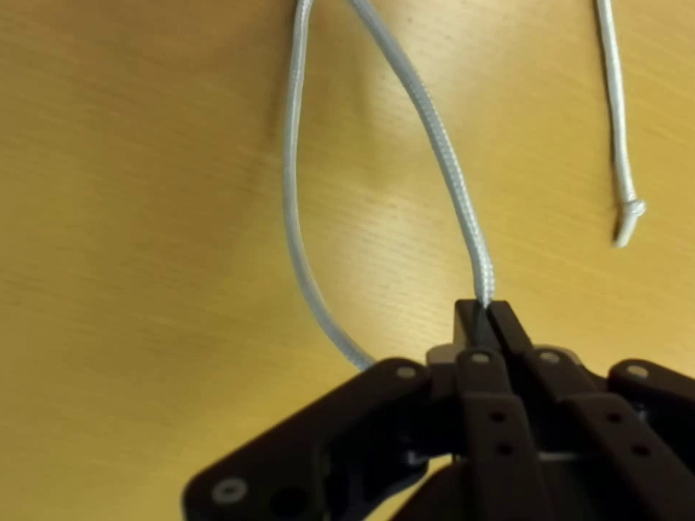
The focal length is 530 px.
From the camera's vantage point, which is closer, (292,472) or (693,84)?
(292,472)

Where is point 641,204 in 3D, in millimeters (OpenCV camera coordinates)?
(160, -31, 279)

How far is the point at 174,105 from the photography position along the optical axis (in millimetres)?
256

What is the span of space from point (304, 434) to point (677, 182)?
0.274 m

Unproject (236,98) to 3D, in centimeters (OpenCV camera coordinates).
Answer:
(-5.2, -7.7, 25.6)

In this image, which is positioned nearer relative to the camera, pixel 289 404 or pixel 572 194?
pixel 572 194

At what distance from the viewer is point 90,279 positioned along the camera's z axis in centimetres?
28.7

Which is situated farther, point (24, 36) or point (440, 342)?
point (440, 342)

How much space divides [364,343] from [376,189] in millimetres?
93

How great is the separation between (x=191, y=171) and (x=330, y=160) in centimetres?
6.8

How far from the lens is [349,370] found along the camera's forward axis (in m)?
0.318

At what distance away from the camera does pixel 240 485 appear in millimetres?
88

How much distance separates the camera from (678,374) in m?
0.116

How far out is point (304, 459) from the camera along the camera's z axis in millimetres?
93

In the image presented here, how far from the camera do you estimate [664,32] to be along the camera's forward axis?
0.251m

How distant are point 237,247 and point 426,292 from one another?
107 mm

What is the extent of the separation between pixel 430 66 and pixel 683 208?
167 mm

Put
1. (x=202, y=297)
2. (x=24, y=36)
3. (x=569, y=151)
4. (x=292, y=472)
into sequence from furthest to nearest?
(x=202, y=297)
(x=569, y=151)
(x=24, y=36)
(x=292, y=472)

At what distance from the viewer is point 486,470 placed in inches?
3.18

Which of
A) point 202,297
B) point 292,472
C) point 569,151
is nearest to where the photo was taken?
point 292,472

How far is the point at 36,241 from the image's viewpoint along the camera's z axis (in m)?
0.277

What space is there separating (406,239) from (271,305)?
83 mm

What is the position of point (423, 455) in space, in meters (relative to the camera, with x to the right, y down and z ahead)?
(0.018, 0.046, 0.123)
